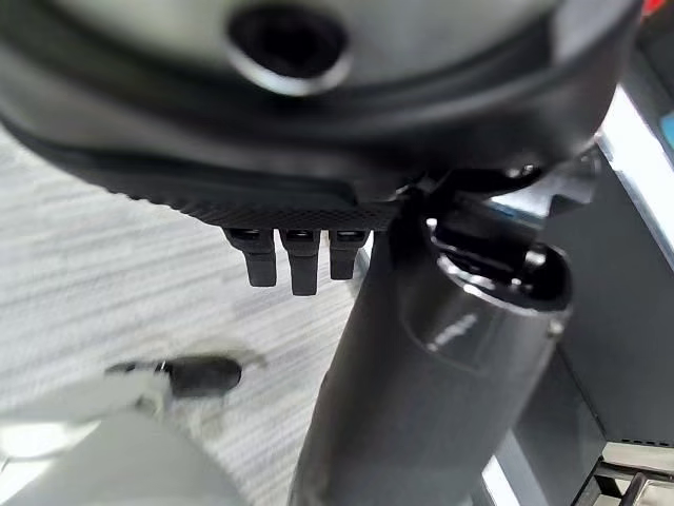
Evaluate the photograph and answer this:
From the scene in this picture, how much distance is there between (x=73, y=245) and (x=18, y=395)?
0.771ft

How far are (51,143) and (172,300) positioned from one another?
567 millimetres

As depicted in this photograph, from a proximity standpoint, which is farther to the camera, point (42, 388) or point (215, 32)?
point (42, 388)

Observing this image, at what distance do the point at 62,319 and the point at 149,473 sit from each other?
1.778 ft

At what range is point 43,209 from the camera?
1.691 ft

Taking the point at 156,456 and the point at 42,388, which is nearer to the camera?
the point at 156,456

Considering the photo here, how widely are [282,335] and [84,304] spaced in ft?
1.042

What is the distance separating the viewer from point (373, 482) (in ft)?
0.249

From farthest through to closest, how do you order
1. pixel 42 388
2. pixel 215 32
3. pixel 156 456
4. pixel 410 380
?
pixel 42 388 > pixel 156 456 > pixel 410 380 > pixel 215 32

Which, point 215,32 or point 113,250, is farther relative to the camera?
point 113,250

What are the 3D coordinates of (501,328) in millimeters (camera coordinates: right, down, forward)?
(26, 11, 55)

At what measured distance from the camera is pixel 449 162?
2.32 inches

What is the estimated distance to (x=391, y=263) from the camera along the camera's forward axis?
0.217 ft

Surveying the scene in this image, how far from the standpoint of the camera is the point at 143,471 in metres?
0.112

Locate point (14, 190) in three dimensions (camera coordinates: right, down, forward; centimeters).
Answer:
(-54.5, -12.1, 50.6)

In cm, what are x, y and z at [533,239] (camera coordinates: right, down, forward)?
(3.5, -0.5, 6.2)

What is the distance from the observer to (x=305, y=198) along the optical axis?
6.5cm

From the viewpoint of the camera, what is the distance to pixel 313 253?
5.91 inches

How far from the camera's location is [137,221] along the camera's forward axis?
55.7 cm

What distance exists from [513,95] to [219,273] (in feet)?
1.969

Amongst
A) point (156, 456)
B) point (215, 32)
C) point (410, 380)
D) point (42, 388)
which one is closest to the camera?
point (215, 32)

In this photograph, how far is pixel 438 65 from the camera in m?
0.046

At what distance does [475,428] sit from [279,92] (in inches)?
2.79
